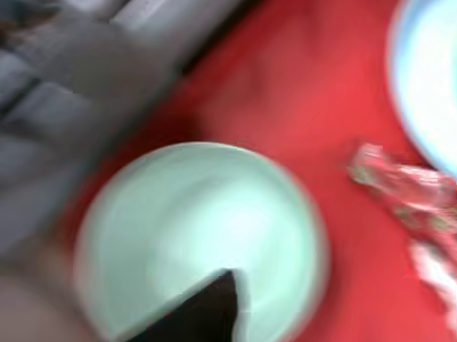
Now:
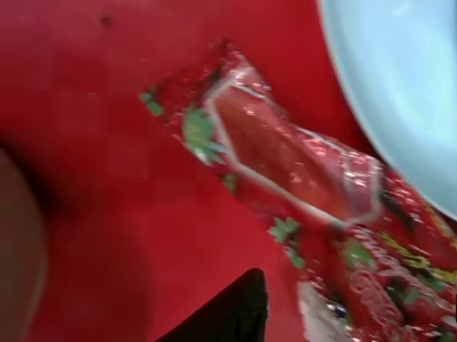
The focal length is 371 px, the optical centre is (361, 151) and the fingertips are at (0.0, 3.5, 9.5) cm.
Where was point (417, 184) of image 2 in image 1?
out of view
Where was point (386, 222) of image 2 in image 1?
[450, 202]
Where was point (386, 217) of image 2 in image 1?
[449, 199]
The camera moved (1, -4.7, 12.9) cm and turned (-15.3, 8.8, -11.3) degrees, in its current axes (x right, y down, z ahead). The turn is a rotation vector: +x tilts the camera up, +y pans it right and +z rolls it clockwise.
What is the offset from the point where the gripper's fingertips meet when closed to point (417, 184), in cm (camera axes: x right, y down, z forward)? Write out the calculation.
Match in image 1: out of view, so can't triangulate
Depth by eye ≈ 12.0 cm
Right of the camera = (x - centre x) * depth / focal length = (417 - 361) * 12.0 / 371 = 1.8 cm
Down from the camera = (y - centre y) * depth / focal length = (184 - 151) * 12.0 / 371 = 1.1 cm
From the fingertips = (right, down, depth) - fingertips = (1.8, 1.1, 12.0) - (0.0, 3.5, 9.5) = (1.8, -2.4, 2.5) cm
Between the fingers? no
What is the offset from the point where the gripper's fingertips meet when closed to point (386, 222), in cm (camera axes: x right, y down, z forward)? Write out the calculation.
Match in image 1: (450, 202)
Lens distortion: small
Corrected for the turn = (450, 202) rotated by (15.3, -8.8, 11.3) degrees = (389, 113)
Disparity in y = 113 - 222 = -109 px
Pixels from centre = 113 - 151 = -38 px
Depth = (focal length * move down - pixels from centre * move ahead) / disparity = (371 * (-4.7) - (-38) * 12.9) / (-109) = (-1743.7 - (-490.2)) / (-109) = -1253.5 / (-109) = 11.5 cm
Right of the camera = (x - centre x) * depth / focal length = (386 - 361) * 11.5 / 371 = 0.8 cm
Down from the camera = (y - centre y) * depth / focal length = (222 - 151) * 11.5 / 371 = 2.2 cm
From the fingertips = (right, down, depth) - fingertips = (0.8, 2.2, 11.5) - (0.0, 3.5, 9.5) = (0.8, -1.3, 2.0) cm
Between the fingers? no
